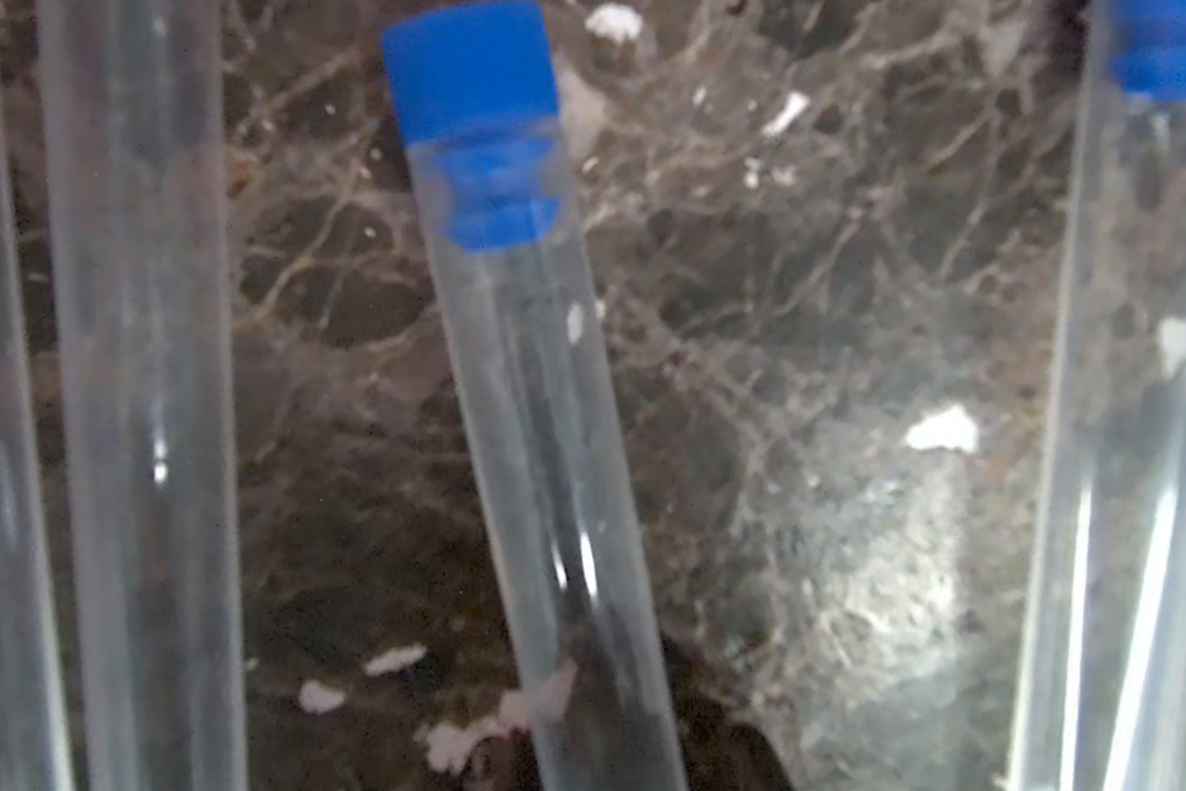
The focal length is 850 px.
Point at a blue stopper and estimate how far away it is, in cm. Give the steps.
Location: (462, 56)
Edge pixels: (405, 142), (558, 111)
Apparent size = √((558 - 405)² + (142 - 111)²) = 156 px
True size ≈ 1.5 cm
Depth = focal length · true size / apparent size = 850 · 1.5 / 156 = 8.2 cm
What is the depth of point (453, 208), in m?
0.08
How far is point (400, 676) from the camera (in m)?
0.10
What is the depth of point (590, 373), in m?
0.09
